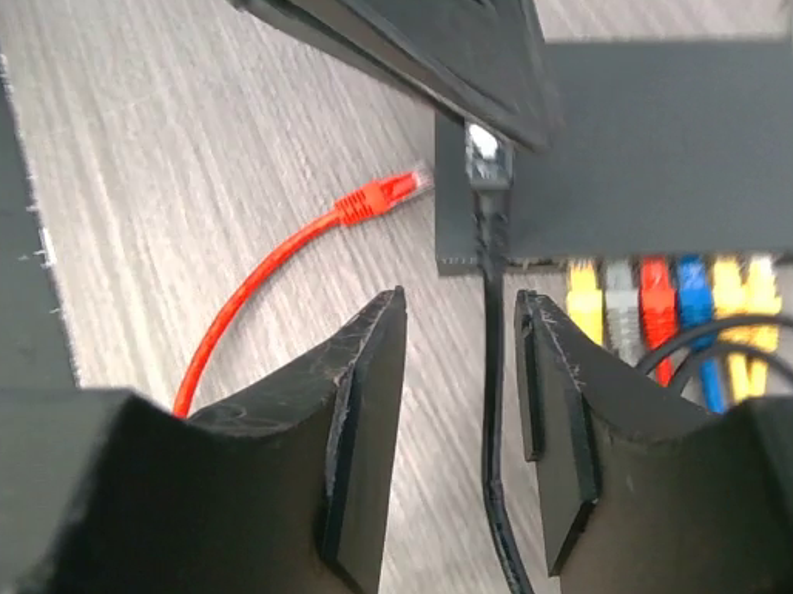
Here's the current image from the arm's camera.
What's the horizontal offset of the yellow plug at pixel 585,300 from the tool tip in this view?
Right 0.046 m.
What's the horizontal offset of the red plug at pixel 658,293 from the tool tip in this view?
Right 0.074 m.
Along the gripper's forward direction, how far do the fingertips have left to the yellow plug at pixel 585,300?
0.049 m.
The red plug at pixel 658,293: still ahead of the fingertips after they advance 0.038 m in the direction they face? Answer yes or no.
Yes.
